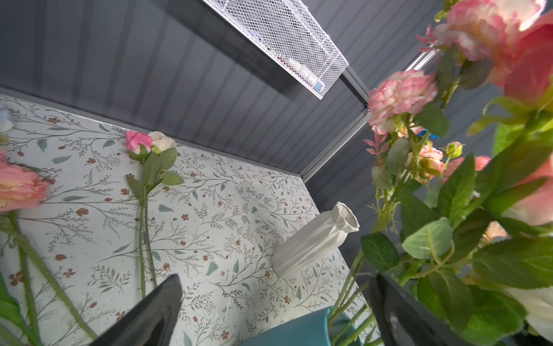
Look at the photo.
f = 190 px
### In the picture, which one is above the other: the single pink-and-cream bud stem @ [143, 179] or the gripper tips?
the single pink-and-cream bud stem @ [143, 179]

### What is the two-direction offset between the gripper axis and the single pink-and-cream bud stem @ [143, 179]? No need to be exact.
left by 27cm; down by 11cm

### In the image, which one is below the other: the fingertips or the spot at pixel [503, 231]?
the fingertips

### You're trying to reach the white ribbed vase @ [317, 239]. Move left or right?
right

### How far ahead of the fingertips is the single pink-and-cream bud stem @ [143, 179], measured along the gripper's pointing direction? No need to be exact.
30cm

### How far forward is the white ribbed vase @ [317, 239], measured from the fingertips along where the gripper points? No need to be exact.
27cm

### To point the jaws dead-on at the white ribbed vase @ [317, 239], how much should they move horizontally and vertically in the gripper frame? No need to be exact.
right by 10cm; down by 23cm

